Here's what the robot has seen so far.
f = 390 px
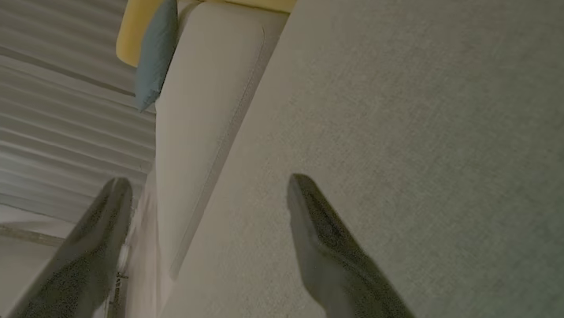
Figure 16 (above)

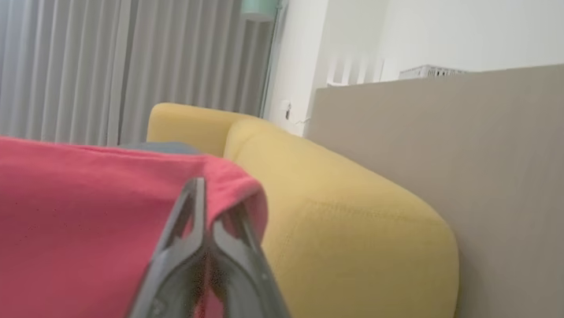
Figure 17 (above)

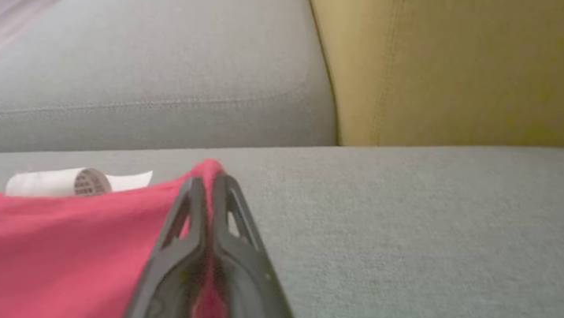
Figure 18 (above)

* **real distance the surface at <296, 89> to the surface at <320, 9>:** 23 cm
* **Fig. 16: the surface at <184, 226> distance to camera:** 72 cm
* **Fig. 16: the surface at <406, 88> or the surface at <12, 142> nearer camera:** The surface at <406, 88>
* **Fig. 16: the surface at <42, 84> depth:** 340 cm
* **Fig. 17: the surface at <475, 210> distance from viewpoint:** 65 cm
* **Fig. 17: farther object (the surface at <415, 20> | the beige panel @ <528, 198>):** The surface at <415, 20>
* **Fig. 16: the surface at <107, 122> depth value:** 373 cm
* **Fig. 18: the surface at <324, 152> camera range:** 34 cm
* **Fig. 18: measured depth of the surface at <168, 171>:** 30 cm
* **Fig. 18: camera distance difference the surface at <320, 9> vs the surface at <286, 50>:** 12 cm
